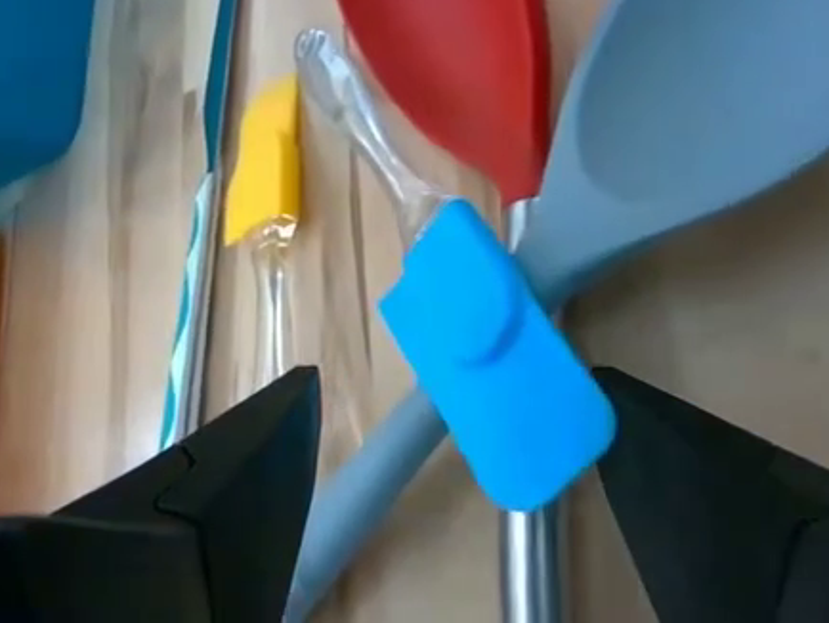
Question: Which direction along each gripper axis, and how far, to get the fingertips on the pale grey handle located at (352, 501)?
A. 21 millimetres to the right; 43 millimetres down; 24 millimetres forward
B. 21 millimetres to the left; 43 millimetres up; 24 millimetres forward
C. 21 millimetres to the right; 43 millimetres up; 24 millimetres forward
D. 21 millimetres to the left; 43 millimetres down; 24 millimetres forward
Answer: D

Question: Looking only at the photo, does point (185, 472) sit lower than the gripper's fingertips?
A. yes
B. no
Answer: A

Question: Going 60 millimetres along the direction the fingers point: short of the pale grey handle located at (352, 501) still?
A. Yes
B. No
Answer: B

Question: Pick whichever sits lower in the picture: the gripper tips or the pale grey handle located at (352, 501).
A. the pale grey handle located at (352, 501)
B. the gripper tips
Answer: A

